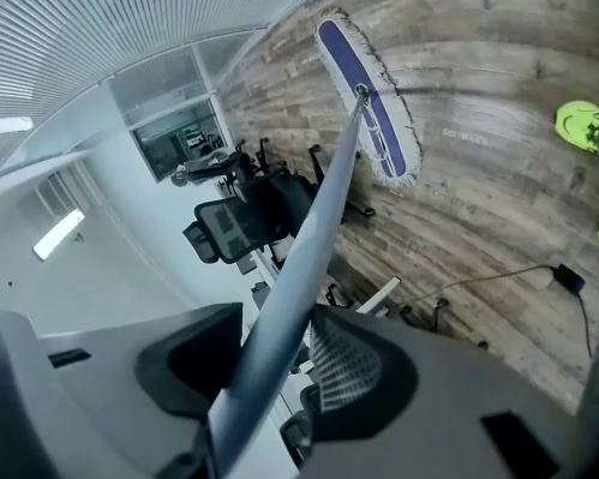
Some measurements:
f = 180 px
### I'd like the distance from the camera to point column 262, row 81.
135.9 centimetres.

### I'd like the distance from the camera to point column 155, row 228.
327.5 centimetres.

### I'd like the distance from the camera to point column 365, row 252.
159.0 centimetres.

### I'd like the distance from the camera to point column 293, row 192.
101.5 centimetres.

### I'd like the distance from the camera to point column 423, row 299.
121.5 centimetres.

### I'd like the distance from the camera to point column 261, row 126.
194.6 centimetres.

